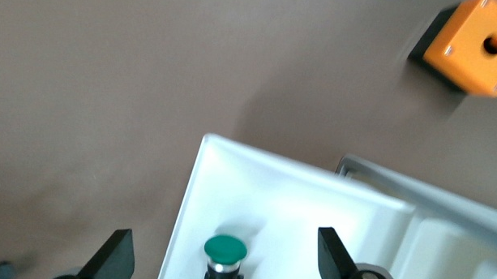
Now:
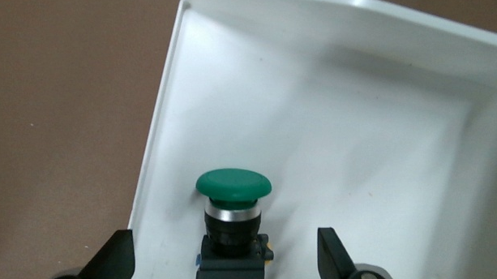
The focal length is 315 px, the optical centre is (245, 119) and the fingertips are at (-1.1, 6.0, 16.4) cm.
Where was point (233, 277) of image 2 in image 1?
out of view
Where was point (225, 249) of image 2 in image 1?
out of view
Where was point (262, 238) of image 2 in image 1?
[240, 277]
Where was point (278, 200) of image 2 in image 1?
[251, 256]
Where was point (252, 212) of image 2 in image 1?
[234, 266]
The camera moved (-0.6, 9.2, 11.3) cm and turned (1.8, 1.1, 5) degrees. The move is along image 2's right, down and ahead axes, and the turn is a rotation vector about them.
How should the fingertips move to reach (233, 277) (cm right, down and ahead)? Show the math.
In image 1: out of view, so can't triangulate
Depth ≈ 15.0 cm
Right of the camera = (x − centre x) × depth ÷ focal length = (233 − 245) × 15.0 ÷ 315 = -0.6 cm
Down from the camera = (y − centre y) × depth ÷ focal length = (277 − 119) × 15.0 ÷ 315 = 7.5 cm
Offset = (right, down, depth) − fingertips = (-0.6, 7.5, 15.0) − (-1.1, 6.0, 16.4) = (0.5, 1.5, -1.4) cm
Between the fingers? maybe
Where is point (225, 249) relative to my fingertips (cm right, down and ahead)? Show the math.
In image 1: out of view, so can't triangulate
Depth ≈ 15.6 cm
Right of the camera = (x − centre x) × depth ÷ focal length = (225 − 245) × 15.6 ÷ 315 = -1.0 cm
Down from the camera = (y − centre y) × depth ÷ focal length = (249 − 119) × 15.6 ÷ 315 = 6.4 cm
Offset = (right, down, depth) − fingertips = (-1.0, 6.4, 15.6) − (-1.1, 6.0, 16.4) = (0.1, 0.4, -0.8) cm
Between the fingers? yes
